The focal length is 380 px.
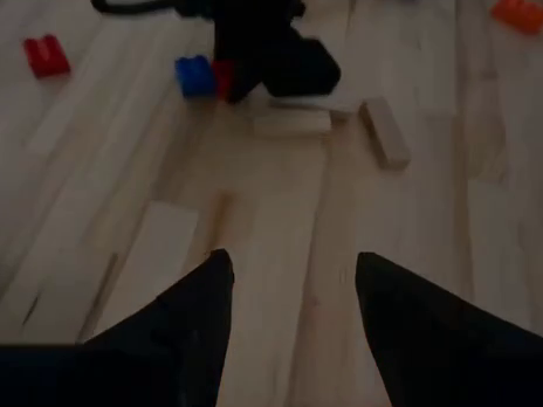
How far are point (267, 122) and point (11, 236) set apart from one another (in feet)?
0.745

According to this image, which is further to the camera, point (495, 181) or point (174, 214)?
point (495, 181)

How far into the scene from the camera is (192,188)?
12.58 inches

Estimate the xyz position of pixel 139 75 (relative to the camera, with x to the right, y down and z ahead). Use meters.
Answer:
(-0.130, -0.127, 0.372)

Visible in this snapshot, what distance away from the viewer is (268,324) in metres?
0.274

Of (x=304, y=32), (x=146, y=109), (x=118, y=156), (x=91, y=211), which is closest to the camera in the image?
(x=91, y=211)

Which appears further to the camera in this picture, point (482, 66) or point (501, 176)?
point (482, 66)

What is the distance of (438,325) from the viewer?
0.067 m

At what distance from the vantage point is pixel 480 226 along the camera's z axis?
0.343 metres

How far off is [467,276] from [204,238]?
0.723 ft

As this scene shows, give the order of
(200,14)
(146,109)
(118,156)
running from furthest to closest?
(146,109), (118,156), (200,14)

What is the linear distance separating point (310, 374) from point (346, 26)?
38.9 centimetres

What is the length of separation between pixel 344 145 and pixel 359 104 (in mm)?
60

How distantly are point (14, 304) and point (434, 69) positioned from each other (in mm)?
467

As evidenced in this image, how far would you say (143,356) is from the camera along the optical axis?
46mm

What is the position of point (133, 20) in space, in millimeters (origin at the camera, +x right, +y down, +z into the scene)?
(-150, -200, 410)

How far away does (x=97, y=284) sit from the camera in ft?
0.886

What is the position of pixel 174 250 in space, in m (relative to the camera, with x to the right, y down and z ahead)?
(-0.075, 0.037, 0.291)

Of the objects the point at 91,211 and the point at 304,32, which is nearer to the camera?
the point at 91,211

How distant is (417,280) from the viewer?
8.7cm

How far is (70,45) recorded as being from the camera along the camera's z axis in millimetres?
380

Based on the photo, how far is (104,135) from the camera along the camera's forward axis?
333 mm

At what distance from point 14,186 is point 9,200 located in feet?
0.042
